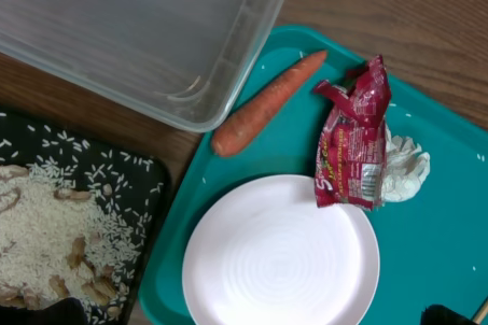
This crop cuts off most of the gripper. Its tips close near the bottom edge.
the teal tray at 455,232 lateral side vs the fingertips: Right.
